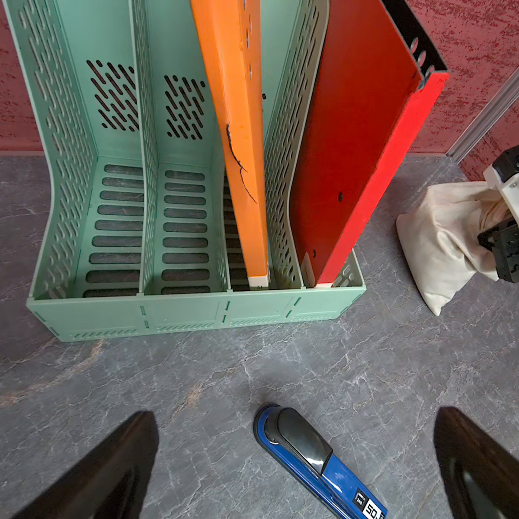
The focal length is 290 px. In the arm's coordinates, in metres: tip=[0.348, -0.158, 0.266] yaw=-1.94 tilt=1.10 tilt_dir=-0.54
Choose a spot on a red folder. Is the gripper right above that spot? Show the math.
Red folder: at (381, 80)
Spot straight below the gripper: (218, 458)
Gap right in the image ≈ 0.044 m
Gap up in the image ≈ 0.171 m
Image right, in the arm's axes = (cos(yaw), sin(yaw)) = (cos(-1.94), sin(-1.94)) = (-0.361, -0.933)
Image up, in the arm's axes = (-sin(yaw), cos(yaw)) = (0.933, -0.361)
Move = gap right × image right + gap up × image up = 0.044 × (-0.361, -0.933) + 0.171 × (0.933, -0.361) = (0.144, -0.103) m
Goal = tip + move = (0.348, -0.158) + (0.144, -0.103) = (0.492, -0.261) m
Distance to move = √(0.144² + (-0.103)²) = 0.177 m
Lined up (within 0.02 m)? 0.177 ≥ 0.02, so no
